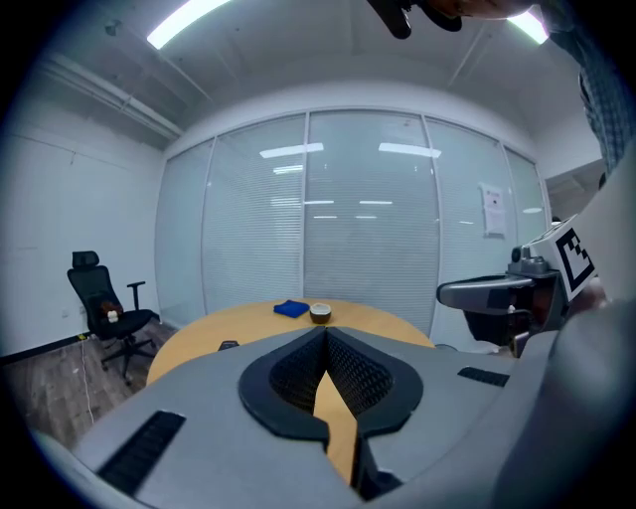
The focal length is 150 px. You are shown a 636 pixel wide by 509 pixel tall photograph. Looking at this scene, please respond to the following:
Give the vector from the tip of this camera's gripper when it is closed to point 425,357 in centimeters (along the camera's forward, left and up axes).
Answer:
(-5.6, -4.2, 0.4)

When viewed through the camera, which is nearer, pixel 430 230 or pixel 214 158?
pixel 430 230

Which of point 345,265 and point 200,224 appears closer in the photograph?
point 345,265

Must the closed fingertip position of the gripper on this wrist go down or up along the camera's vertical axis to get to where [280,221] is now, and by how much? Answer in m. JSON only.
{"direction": "up", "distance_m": 0.308}

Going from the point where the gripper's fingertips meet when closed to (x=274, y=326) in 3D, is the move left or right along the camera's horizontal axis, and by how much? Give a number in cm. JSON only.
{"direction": "left", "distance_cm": 20.9}

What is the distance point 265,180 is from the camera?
117.2 cm

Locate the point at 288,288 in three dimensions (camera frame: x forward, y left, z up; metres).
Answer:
(1.166, 0.254, -0.287)

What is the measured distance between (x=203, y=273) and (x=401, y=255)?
1.820 meters

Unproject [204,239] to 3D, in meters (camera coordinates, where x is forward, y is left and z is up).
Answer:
(1.272, 1.154, 0.138)

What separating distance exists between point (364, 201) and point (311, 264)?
0.627m

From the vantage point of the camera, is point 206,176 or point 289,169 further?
point 206,176

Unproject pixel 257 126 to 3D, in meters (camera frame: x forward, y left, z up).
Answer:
(1.179, 0.628, 1.270)

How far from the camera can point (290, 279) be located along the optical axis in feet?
3.810

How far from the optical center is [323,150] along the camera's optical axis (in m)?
1.102

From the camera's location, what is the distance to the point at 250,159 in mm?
1189

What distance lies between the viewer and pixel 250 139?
3.896 feet

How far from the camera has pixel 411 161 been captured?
1.009 meters

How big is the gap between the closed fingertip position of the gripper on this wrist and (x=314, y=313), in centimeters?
56.4

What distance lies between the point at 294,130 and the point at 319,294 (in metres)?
1.452

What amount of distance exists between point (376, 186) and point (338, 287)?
0.830 m

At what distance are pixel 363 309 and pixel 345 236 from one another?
1.773 ft

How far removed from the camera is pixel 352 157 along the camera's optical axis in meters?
1.074

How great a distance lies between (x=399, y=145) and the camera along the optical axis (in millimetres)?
1017

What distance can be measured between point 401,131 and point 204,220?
203.5 centimetres

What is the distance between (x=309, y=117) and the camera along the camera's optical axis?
1105mm
